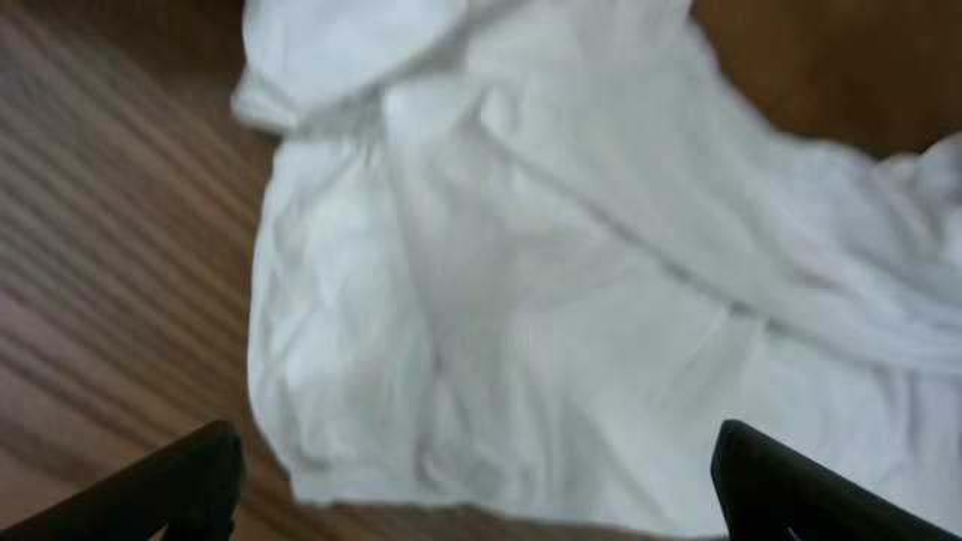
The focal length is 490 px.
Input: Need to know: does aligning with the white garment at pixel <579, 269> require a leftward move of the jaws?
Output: No.
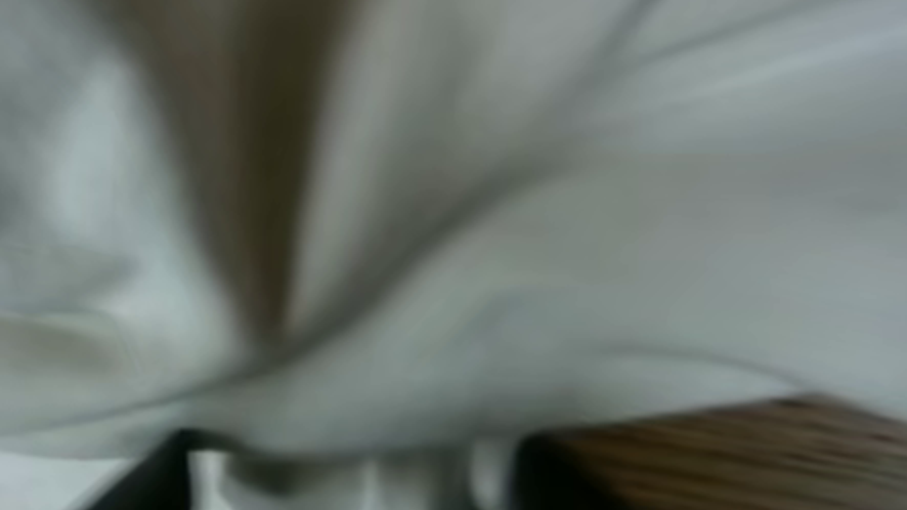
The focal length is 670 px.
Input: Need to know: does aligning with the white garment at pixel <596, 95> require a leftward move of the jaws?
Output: No.
